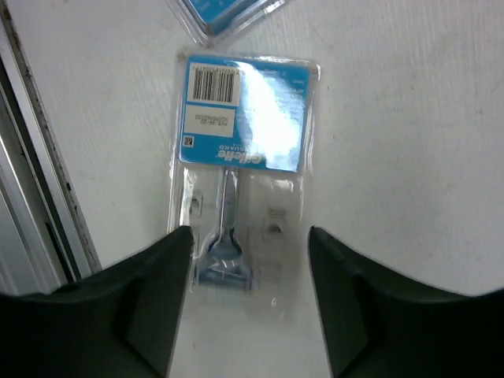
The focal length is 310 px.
Are my finger tips less than 0.1 meters off from the blue-carded blister pack at (244,127)?
Answer: yes
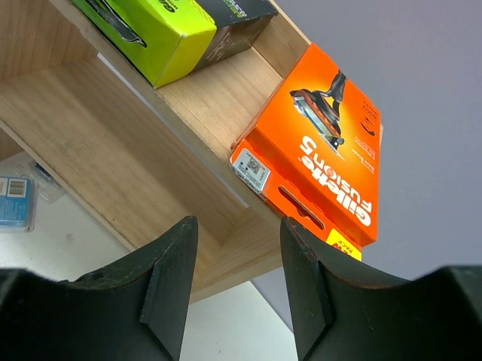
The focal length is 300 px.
Are my finger tips less than 0.1 meters off from the orange box at (306,154)?
Answer: yes
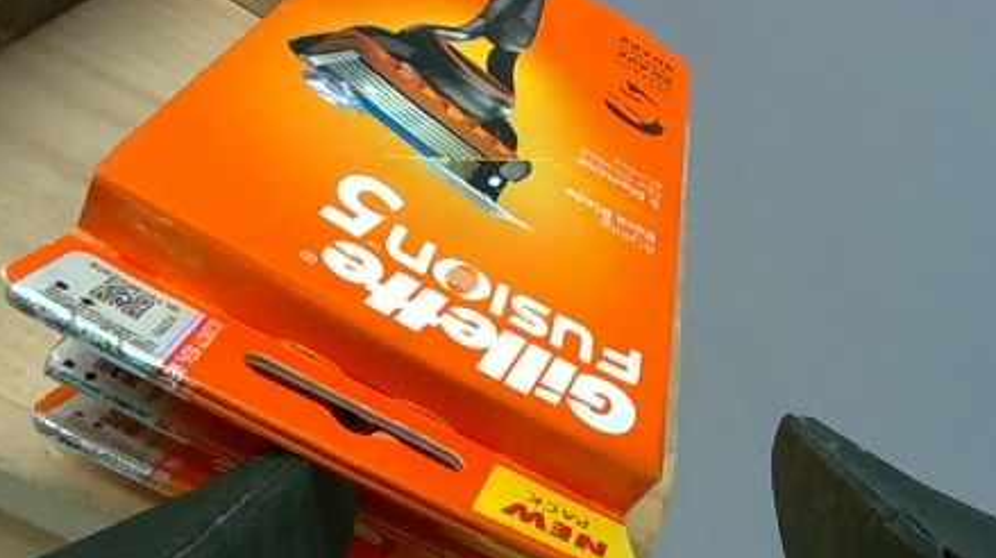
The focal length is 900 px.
Are my finger tips less than 0.06 meters off from the orange box at (386,241)?
Answer: yes
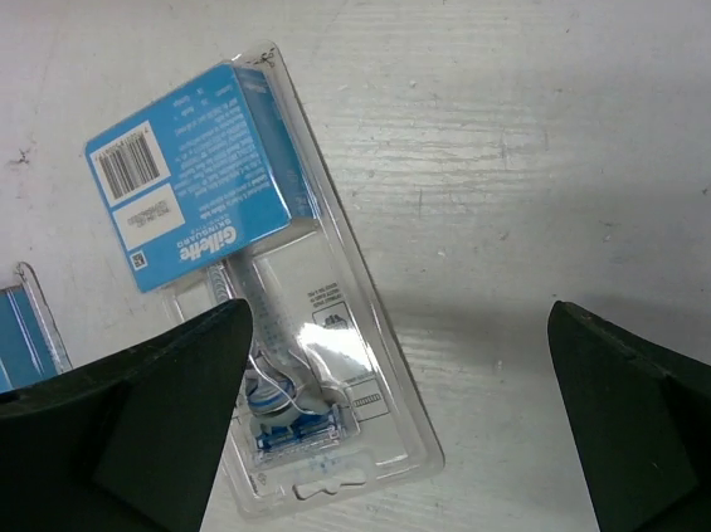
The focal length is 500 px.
Are my finger tips less than 0.05 meters off from the blue-carded blister pack at (219,196)?
Answer: no
